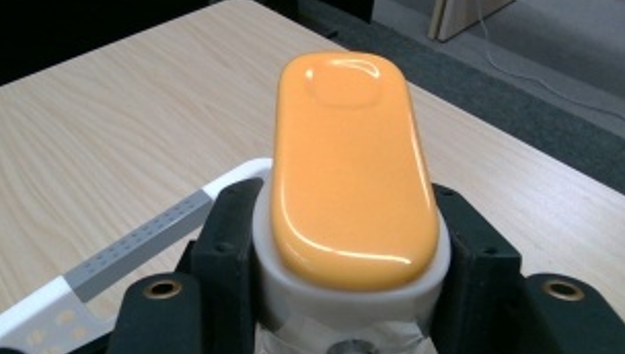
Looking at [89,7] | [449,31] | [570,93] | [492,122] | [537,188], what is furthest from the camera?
[449,31]

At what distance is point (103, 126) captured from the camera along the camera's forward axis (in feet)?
1.273

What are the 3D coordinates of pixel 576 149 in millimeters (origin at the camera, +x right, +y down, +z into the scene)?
(763, -80, 1321)

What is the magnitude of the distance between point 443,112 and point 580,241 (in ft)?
0.517

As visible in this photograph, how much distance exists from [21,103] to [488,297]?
45.9 cm

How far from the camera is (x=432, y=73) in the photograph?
1.564m

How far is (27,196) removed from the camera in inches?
13.02

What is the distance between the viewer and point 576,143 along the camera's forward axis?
133.9cm

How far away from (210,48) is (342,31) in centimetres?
133.9

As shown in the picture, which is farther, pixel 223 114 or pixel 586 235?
pixel 223 114

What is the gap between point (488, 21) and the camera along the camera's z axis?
5.943 ft

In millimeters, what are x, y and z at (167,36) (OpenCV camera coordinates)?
(-162, -157, 495)

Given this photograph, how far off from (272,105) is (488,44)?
1.521m

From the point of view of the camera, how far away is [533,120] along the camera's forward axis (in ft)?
4.612

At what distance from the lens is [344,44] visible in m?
1.676

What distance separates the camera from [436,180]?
0.356m

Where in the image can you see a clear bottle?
[342, 278]

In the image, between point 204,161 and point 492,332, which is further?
point 204,161
